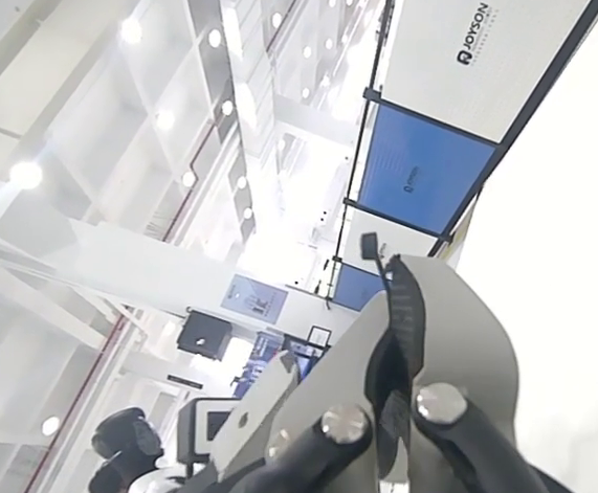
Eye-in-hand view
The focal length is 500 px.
Are the camera and the surface at (219, 126) more than 20 m apart? (yes/no) -> no
How far off is the surface at (308, 198) from whoever took this picture? A rough figure will do. -> about 8.6 m
Find the depth of the surface at (182, 193). A rough figure will do. -> about 9.1 m
Ranking the surface at (159, 390) and the surface at (479, 224) by distance from the camera, which comes out farther? -> the surface at (159, 390)
Estimate the distance from the camera to the surface at (1, 245). A rough figure will do. -> about 6.2 m
Depth estimate for the surface at (544, 38), please. A rough figure will do. -> about 2.3 m
